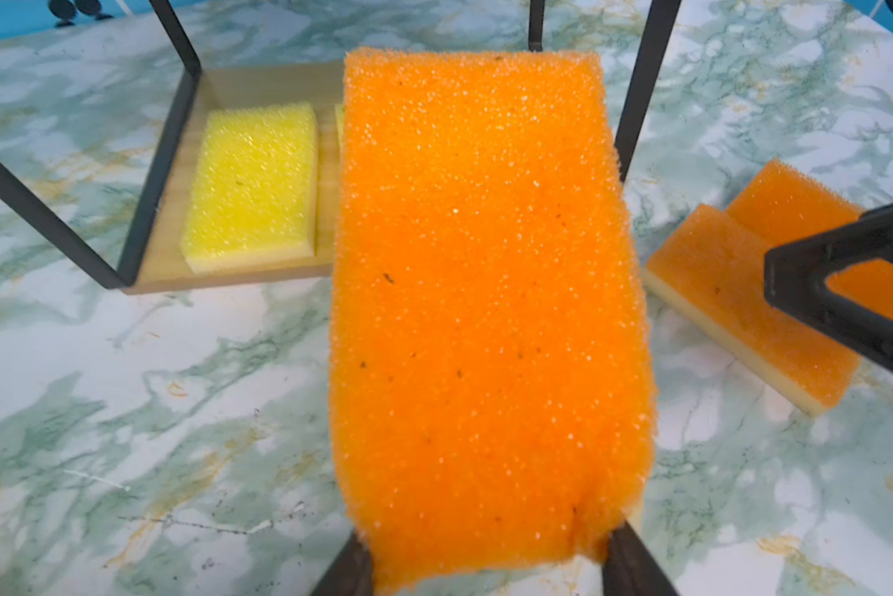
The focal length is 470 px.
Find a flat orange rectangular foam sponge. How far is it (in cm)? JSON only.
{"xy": [488, 315], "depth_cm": 9.9}
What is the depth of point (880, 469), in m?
0.240
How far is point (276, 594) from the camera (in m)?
0.205
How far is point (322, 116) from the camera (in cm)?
35.9
